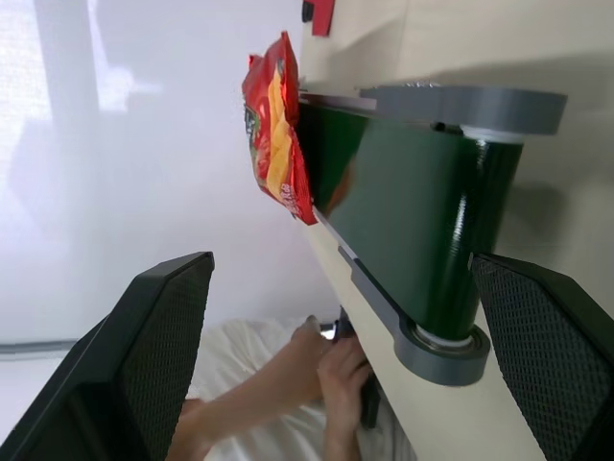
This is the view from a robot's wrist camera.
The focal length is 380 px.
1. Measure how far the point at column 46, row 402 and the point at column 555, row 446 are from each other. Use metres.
about 0.087 m
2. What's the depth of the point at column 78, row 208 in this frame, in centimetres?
about 83.1 cm
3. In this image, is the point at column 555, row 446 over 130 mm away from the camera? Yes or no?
no
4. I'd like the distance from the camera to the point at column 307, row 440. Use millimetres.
about 645 mm
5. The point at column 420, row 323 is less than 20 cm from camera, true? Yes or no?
yes
